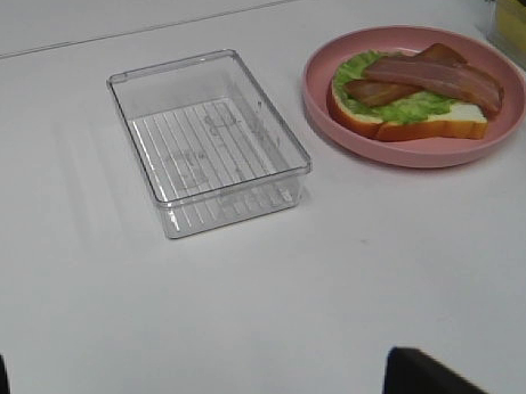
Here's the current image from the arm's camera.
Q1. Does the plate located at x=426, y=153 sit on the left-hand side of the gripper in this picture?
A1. Nope.

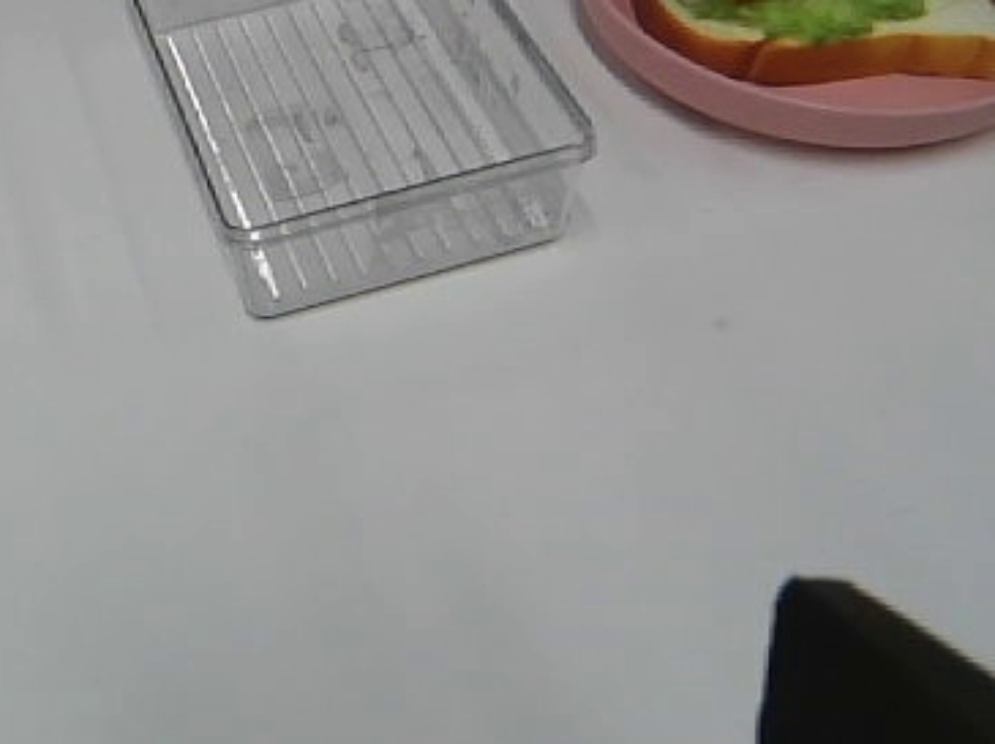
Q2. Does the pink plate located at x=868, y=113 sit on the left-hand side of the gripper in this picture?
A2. Nope.

